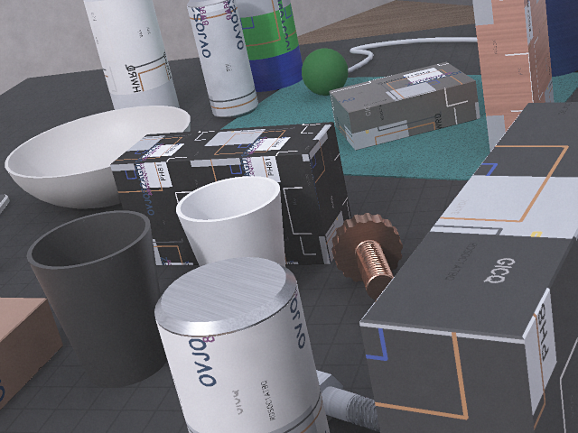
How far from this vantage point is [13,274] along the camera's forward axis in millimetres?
789

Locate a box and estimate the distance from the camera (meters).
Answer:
(405,105), 0.883 meters

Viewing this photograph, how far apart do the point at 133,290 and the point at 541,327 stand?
1.033ft

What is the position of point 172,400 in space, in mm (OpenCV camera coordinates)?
(-71, 112, 573)

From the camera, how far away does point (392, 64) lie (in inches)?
44.59

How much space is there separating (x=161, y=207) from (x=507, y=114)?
299mm

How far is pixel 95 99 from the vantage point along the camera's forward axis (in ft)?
4.12

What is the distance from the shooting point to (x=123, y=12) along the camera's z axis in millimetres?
1051

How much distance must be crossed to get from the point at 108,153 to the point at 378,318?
699 millimetres

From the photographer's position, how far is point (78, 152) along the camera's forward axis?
0.97 m

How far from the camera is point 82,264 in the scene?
0.55m

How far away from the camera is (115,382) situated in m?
0.60

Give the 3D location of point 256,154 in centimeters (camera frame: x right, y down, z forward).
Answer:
(-2.3, -4.4, 67.4)

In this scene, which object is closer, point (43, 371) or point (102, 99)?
point (43, 371)

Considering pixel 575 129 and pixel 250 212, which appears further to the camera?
pixel 250 212

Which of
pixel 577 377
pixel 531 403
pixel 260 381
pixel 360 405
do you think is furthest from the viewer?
pixel 360 405

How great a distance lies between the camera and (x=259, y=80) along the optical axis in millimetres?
1125

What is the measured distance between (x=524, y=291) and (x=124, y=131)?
72.0 centimetres
